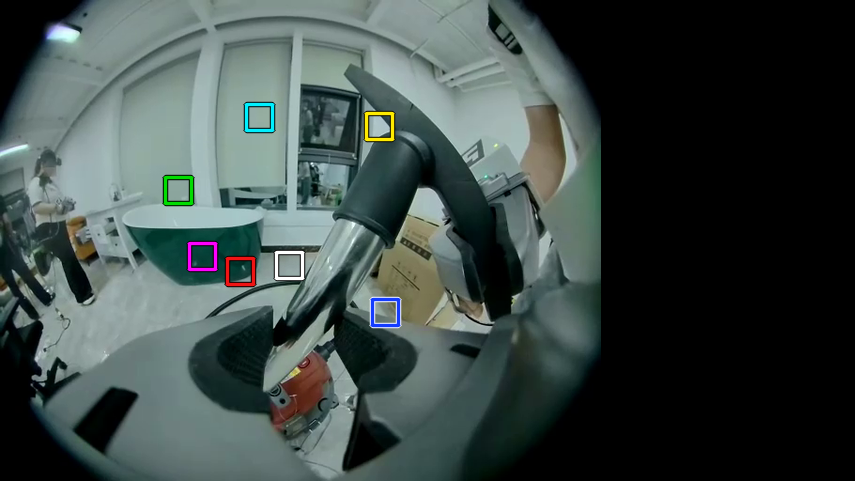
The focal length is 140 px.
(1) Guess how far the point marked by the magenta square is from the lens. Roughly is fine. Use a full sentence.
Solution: Seen from the camera, the point marked by the magenta square lies at a depth of 36 in.
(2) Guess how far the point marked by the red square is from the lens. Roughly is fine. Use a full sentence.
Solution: In this image, the depth of the point marked by the red square is roughly 44 in.
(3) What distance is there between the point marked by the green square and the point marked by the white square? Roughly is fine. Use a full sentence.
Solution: From the point marked by the green square to the point marked by the white square it is 61 in.
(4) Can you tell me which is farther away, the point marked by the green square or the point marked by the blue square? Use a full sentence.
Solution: Of the point marked by the green square and the point marked by the blue square, the more distant from the viewpoint is the point marked by the green square.
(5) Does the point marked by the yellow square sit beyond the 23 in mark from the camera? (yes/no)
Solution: yes
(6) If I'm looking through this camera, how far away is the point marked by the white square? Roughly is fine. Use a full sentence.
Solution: The camera's distance to the point marked by the white square comes out to 55 in.
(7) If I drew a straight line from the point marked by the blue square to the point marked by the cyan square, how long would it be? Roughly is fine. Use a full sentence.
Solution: The distance separating the point marked by the blue square and the point marked by the cyan square is roughly 82 in.
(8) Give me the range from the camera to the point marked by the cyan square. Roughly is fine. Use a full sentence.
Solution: The scene depth at the point marked by the cyan square is 46 in.
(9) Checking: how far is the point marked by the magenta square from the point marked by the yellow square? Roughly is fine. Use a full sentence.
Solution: The straight-line distance between the point marked by the magenta square and the point marked by the yellow square is 80 in.
